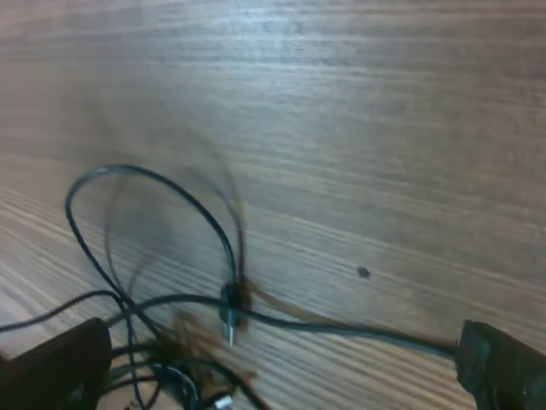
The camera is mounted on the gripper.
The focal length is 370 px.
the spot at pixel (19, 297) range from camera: 37.1 centimetres
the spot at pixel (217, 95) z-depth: 17.1 centimetres
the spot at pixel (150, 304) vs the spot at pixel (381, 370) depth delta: 8.4 centimetres
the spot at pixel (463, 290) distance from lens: 13.3 centimetres
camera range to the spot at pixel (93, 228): 26.1 centimetres
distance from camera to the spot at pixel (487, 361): 8.2 centimetres
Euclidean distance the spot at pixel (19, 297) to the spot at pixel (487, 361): 41.8 centimetres
